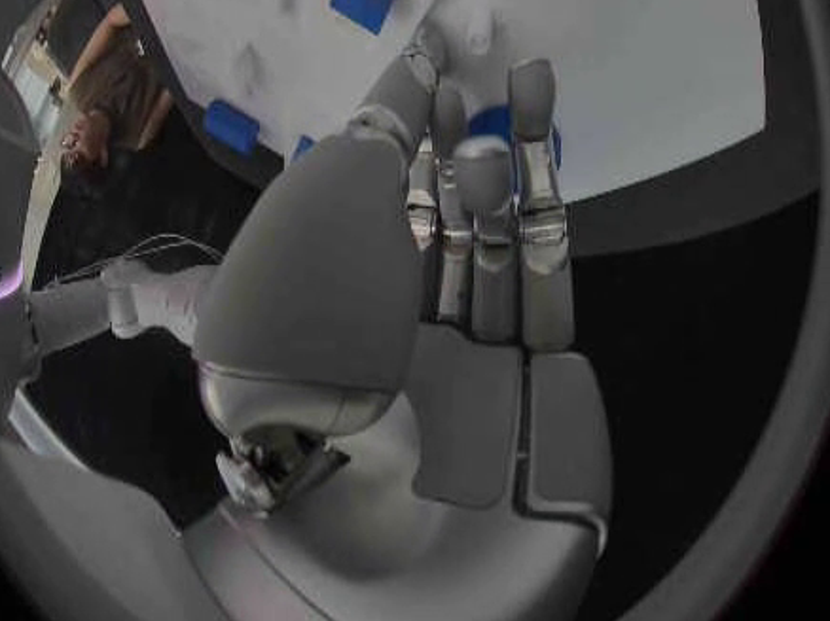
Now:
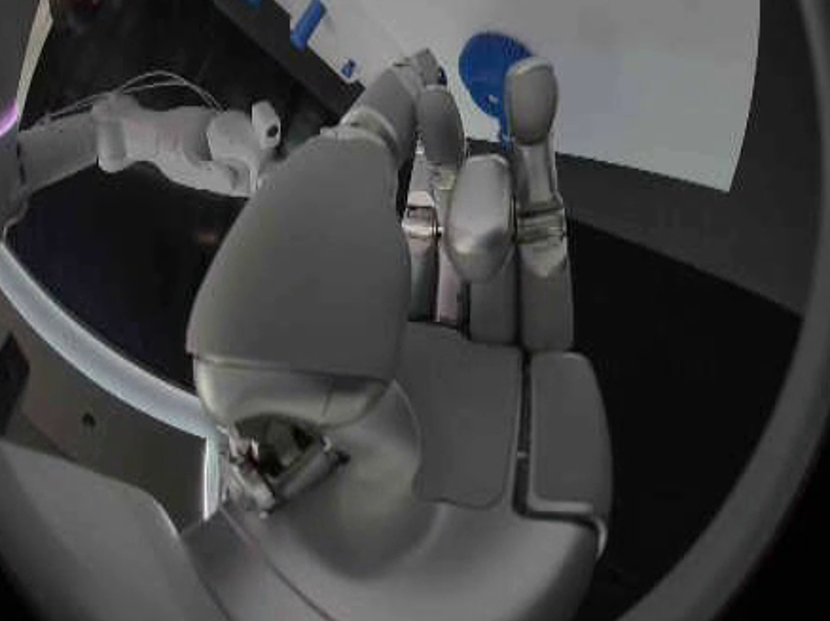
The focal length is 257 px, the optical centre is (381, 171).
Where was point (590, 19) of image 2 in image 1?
[587, 47]
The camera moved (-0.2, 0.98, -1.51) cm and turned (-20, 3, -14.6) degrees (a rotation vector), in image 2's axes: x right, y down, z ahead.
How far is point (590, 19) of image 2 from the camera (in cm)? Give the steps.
In image 1: (587, 47)
Lens distortion: too large to triangulate
Depth ≈ 8.6 cm
